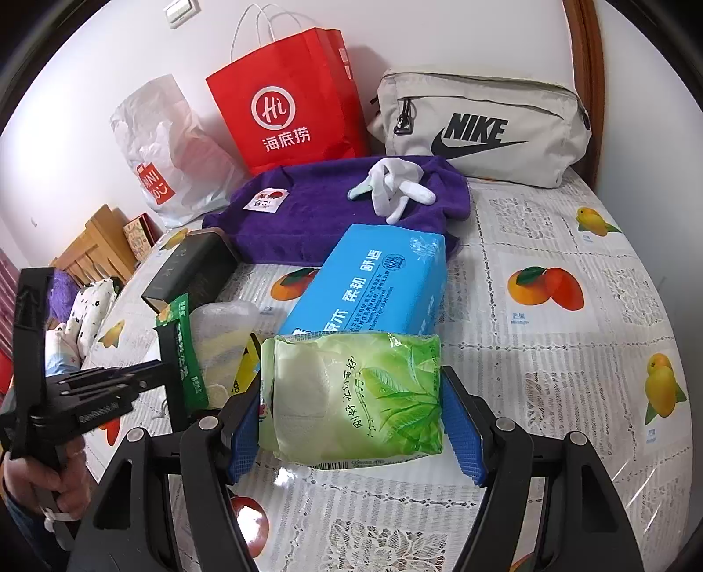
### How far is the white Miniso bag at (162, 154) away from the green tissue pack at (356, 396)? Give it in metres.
Approximately 0.526m.

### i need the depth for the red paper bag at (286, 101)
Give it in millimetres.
I'd say 340mm.

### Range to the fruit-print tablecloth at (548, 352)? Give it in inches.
6.8in or so.

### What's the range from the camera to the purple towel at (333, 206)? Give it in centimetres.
36.7cm, roughly.

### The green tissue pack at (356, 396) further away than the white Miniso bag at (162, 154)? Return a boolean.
false

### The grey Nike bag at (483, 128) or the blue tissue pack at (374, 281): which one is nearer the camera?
The blue tissue pack is nearer.

